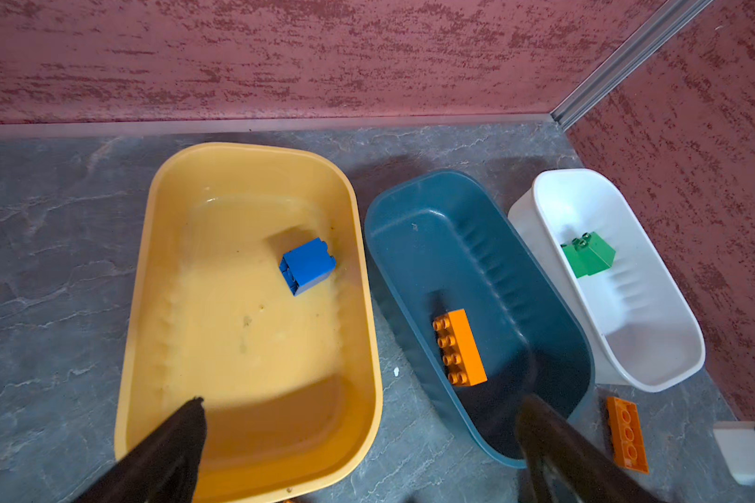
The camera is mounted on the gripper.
<question>A scanner reads this picture one horizontal line at a time, beginning with the bottom line. Which of the dark blue lego at pixel (307, 265) or the long orange lego at pixel (466, 372) does it reach first?</question>
<answer>The long orange lego.</answer>
<question>In top-left-origin pixel coordinates, would checking whether the y of the long orange lego at pixel (466, 372) is below the y of the dark blue lego at pixel (307, 265) numerically return true?</question>
<answer>No.</answer>
<question>If I drag the dark blue lego at pixel (307, 265) straight away from the long orange lego at pixel (466, 372), which way does it move in the image, left or right?</question>
<answer>Left.</answer>
<question>An arrow in the image starts at the long orange lego at pixel (466, 372) and ends at the dark blue lego at pixel (307, 265). Ignoring vertical movement, which way does it point, right or left?</question>
<answer>Left.</answer>
